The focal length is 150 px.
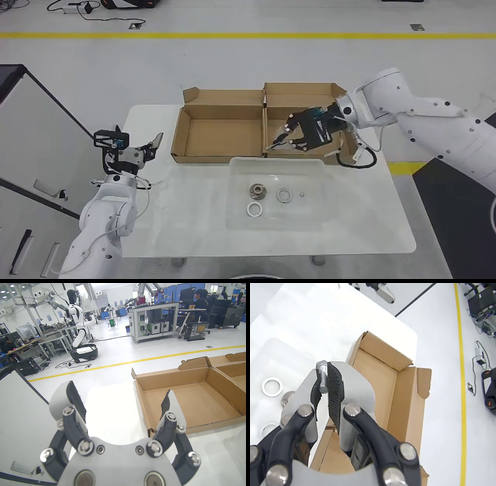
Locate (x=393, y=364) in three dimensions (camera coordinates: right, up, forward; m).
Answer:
(0.069, 0.073, 0.600)

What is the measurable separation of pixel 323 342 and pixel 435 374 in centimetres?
174.9

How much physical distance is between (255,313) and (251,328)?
2.726ft

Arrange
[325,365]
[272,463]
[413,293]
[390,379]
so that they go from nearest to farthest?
[272,463] → [325,365] → [390,379] → [413,293]

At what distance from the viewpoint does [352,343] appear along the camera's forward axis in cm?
53.0

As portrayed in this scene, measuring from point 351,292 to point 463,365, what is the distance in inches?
89.40

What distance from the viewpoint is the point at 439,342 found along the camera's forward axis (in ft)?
7.338

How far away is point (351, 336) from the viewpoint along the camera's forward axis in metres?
0.533

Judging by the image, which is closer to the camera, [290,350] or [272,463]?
[272,463]

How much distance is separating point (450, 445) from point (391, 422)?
5.091 feet

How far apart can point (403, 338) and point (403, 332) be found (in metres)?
0.038

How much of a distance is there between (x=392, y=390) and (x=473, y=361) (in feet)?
8.253

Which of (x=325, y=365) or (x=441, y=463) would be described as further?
(x=441, y=463)

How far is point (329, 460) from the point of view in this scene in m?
0.395

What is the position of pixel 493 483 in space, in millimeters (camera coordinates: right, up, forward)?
(1419, -1168, 2094)

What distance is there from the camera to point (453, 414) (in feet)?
6.478

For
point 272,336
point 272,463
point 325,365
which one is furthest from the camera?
point 272,336

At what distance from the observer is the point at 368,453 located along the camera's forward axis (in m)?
0.077

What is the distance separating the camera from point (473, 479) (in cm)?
188.6

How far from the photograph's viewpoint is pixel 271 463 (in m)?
0.057

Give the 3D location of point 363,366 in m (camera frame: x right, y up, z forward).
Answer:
(-0.039, 0.060, 0.530)

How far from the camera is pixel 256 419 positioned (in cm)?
31.3
